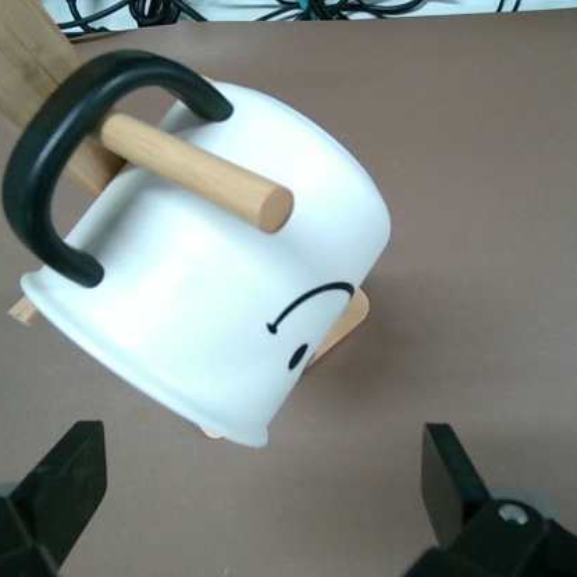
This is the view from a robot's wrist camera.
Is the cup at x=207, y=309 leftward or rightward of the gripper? left
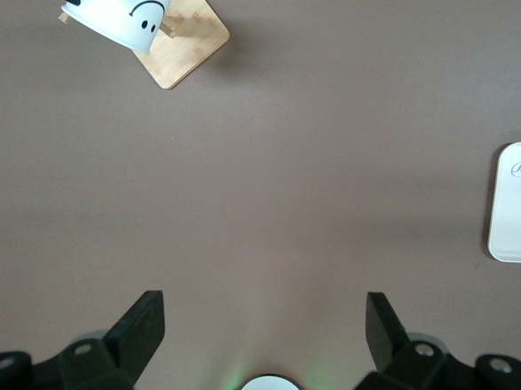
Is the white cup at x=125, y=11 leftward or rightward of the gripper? left
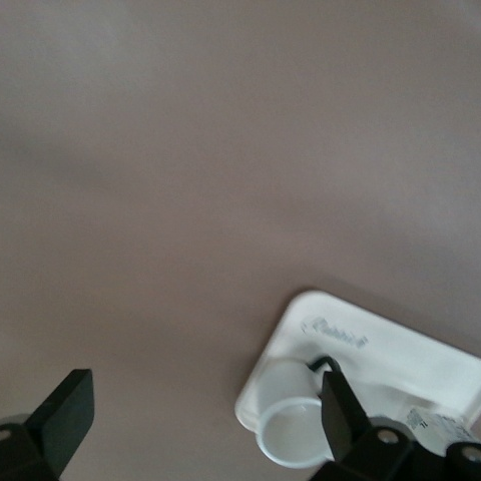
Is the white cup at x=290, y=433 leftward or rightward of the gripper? right
